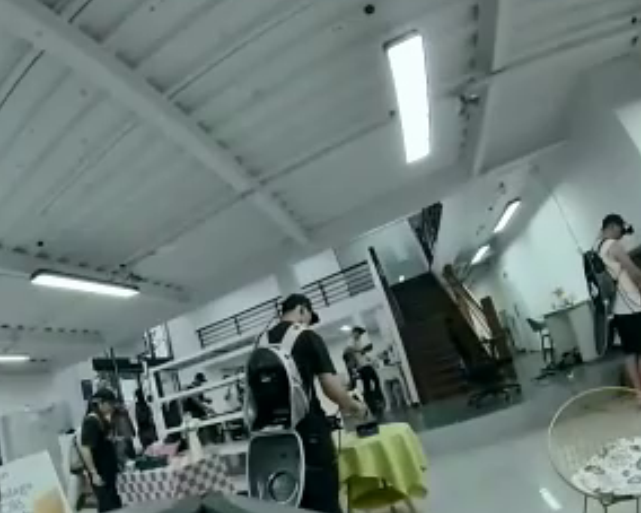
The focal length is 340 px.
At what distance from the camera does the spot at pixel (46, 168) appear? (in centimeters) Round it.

It's 167 centimeters away.

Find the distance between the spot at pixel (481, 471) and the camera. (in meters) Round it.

Maybe 2.49 meters.

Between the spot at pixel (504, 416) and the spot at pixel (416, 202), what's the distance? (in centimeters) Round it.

About 231 centimeters apart.

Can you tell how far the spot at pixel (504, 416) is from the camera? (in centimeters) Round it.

Maybe 316 centimeters.

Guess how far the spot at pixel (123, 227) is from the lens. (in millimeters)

Approximately 2554 millimeters.

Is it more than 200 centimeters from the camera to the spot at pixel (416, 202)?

yes

